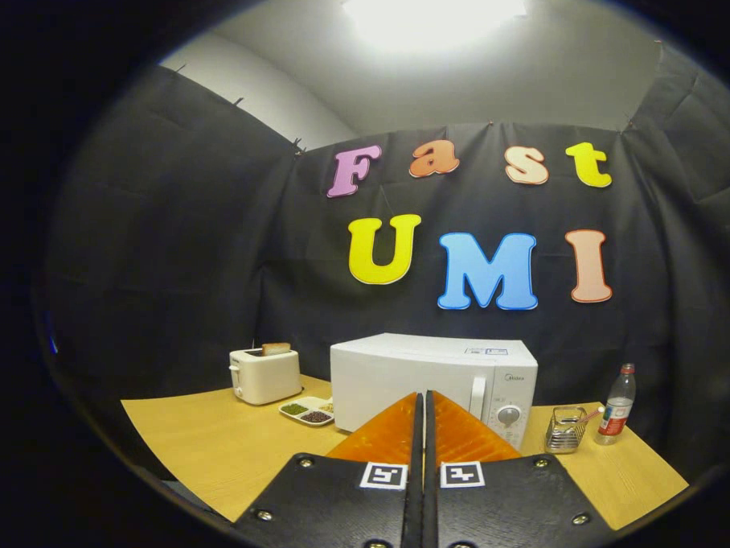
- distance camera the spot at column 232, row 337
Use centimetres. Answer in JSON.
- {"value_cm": 103.5}
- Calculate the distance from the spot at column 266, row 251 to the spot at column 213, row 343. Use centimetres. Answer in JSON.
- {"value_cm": 55.7}
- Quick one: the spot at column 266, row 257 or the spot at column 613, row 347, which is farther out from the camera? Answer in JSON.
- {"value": "spot at column 266, row 257"}
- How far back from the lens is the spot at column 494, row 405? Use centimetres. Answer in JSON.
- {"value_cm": 34.2}
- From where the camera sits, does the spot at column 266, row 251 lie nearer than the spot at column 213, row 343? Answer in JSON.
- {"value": false}
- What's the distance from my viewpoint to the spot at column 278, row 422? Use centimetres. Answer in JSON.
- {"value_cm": 51.6}
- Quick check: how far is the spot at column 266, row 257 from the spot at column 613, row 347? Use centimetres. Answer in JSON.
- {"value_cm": 150.2}
